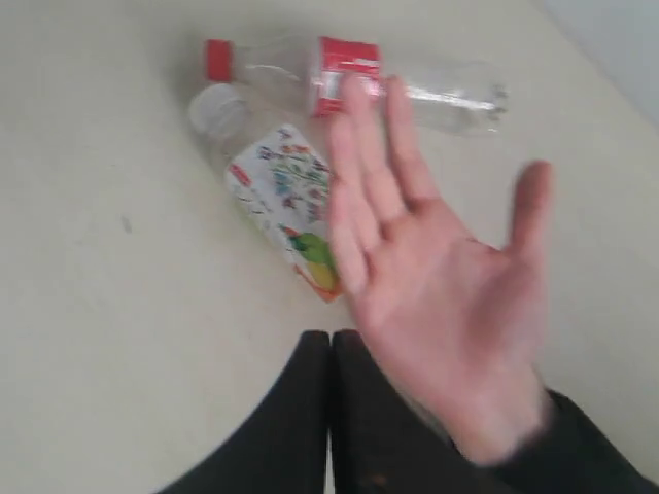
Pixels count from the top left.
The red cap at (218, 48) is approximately 19 millimeters in width.
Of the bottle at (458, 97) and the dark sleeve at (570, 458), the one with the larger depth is the bottle.
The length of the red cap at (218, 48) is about 31 millimeters.
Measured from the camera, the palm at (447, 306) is 260 millimeters away.
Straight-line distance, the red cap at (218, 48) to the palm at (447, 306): 253 millimeters.
